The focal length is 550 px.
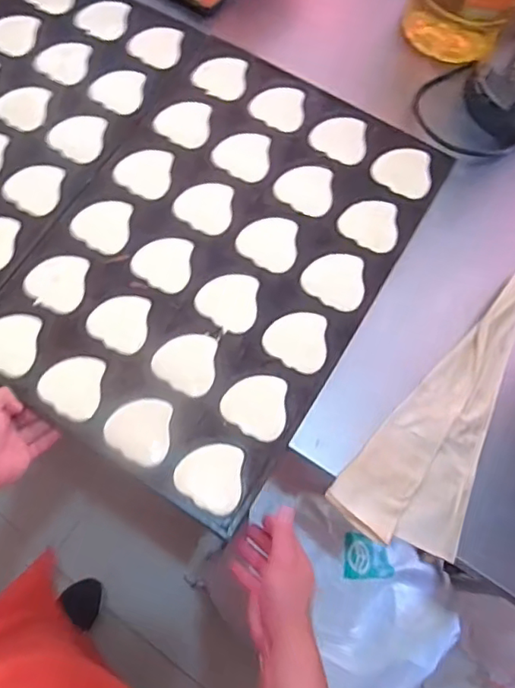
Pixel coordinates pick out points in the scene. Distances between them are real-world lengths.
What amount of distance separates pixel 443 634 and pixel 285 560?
511 millimetres

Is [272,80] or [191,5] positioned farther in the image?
[191,5]

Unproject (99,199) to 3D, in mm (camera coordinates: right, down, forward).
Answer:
(-210, -188, 708)

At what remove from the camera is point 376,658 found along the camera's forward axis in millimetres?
799

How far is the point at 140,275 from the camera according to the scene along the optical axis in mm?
677

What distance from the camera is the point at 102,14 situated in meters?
0.814

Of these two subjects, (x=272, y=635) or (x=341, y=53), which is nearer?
(x=272, y=635)

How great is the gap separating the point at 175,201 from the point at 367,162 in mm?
264

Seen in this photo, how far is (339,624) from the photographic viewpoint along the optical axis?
2.710 ft

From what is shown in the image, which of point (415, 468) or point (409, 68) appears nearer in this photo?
point (415, 468)

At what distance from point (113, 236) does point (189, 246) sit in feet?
0.320

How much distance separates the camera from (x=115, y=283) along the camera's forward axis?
0.670 metres

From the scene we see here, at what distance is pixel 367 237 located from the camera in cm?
74.0

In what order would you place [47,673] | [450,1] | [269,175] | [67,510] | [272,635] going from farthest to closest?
[67,510]
[450,1]
[269,175]
[47,673]
[272,635]

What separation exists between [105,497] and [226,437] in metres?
0.815

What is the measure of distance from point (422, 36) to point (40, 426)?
798mm

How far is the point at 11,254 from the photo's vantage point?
26.08 inches

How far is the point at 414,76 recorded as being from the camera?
2.906 feet

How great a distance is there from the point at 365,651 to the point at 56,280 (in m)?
0.671

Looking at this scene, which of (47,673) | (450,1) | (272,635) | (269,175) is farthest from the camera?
(450,1)

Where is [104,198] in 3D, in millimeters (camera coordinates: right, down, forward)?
(-203, -190, 709)

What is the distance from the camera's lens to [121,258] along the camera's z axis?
0.682 m

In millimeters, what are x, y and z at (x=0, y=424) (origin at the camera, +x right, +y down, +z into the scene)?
(-270, 84, 544)
